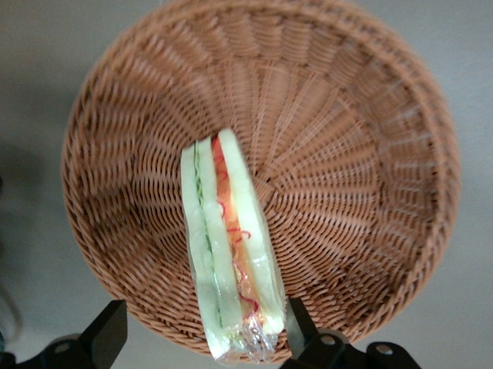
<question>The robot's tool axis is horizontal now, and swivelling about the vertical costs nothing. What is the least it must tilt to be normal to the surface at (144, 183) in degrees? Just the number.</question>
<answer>83</answer>
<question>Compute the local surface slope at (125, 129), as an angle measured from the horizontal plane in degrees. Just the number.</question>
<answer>58</answer>
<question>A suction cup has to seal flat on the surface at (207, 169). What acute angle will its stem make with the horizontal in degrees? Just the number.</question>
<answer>45</answer>
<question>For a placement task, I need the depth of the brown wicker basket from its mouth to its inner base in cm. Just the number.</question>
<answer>4.5</answer>
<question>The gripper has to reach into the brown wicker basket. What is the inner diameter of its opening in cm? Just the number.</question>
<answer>27.4</answer>
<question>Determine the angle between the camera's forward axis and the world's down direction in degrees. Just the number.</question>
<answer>16</answer>
